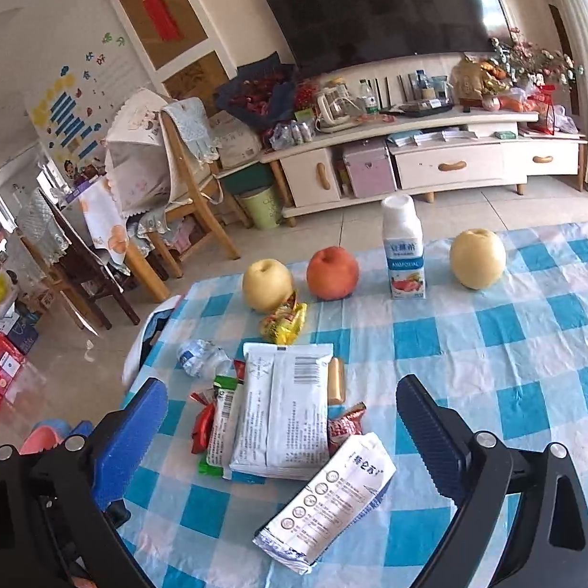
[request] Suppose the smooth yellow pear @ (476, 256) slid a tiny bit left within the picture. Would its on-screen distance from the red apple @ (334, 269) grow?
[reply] no
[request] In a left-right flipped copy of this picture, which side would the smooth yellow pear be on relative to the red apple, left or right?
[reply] left
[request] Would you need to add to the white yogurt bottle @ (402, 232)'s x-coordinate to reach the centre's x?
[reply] no
